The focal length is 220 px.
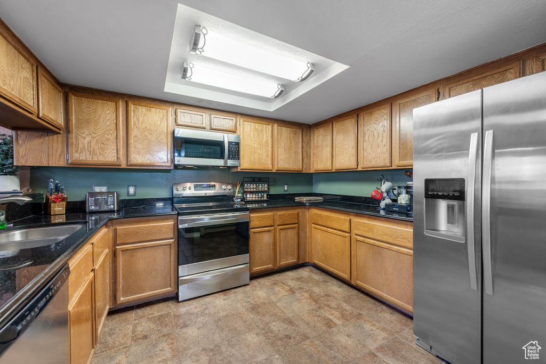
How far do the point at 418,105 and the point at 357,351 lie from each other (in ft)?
7.19

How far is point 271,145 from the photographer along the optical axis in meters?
3.22

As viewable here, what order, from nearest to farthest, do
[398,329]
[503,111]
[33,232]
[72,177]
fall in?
[503,111], [33,232], [398,329], [72,177]

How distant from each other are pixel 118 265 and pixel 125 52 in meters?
1.80

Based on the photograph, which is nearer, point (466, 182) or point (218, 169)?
point (466, 182)

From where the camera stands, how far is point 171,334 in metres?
1.76

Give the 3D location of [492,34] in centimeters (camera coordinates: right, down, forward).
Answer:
(138, -93, 139)

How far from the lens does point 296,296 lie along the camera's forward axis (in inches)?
91.5

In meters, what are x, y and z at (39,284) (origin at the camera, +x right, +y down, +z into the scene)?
(-0.81, 0.36, 0.76)

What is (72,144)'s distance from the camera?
7.04 ft

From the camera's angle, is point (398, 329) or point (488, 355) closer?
point (488, 355)

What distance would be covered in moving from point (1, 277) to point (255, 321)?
1.67m

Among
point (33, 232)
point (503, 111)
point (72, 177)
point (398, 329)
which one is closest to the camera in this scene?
point (503, 111)

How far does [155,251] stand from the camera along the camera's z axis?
7.15 feet

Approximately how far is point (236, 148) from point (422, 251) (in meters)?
2.22

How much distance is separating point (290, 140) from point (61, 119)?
2.60 meters

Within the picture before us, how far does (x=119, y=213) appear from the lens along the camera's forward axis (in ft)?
7.07

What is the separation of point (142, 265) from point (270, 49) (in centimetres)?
226

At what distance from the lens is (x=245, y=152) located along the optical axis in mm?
3002

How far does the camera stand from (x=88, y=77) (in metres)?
1.97

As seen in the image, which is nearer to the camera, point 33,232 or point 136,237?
point 33,232

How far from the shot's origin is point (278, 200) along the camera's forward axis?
3523 mm

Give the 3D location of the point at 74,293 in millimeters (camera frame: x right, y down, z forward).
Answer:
(-1046, 587, 1159)
